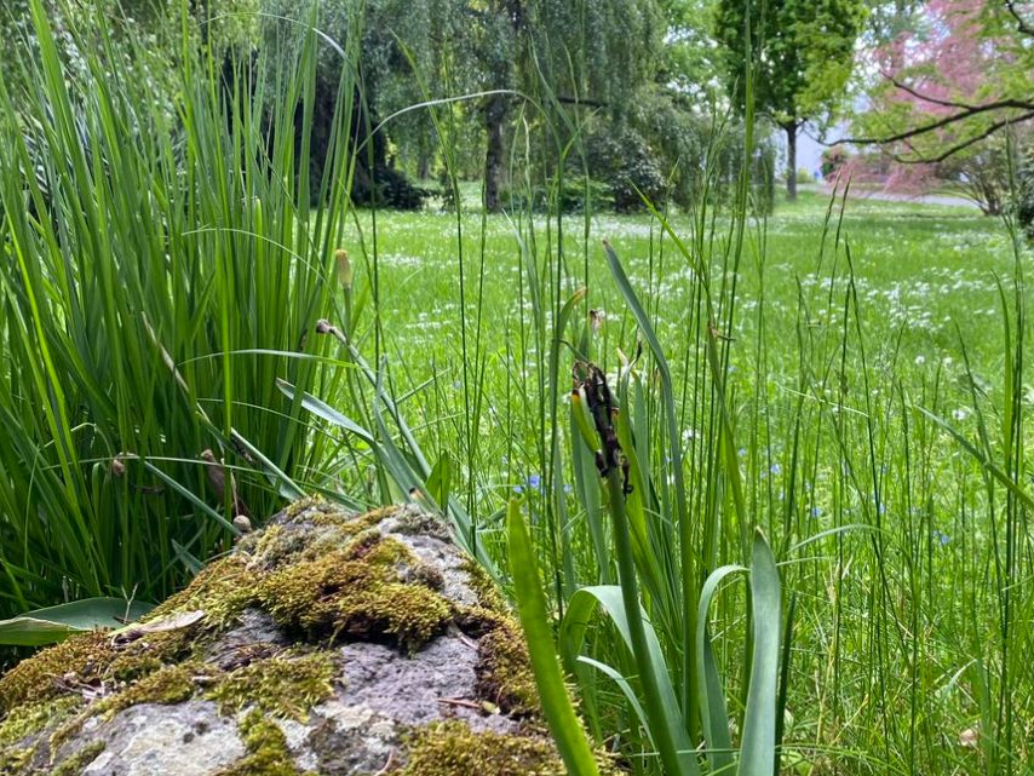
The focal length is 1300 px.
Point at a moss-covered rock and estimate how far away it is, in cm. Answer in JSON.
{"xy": [285, 671], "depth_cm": 89.4}
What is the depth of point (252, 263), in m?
1.245
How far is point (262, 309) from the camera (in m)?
1.258
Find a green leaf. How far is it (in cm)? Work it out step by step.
Pixel: (546, 650)
Edge pixels: (511, 501), (580, 775)
Apparent size = √((580 - 511)² + (775 - 501)²) = 283 px
Real size ≈ 14.4 cm
Depth = focal length · real size / apparent size = 1300 · 14.4 / 283 = 66.1 cm
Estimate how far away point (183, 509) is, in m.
1.253
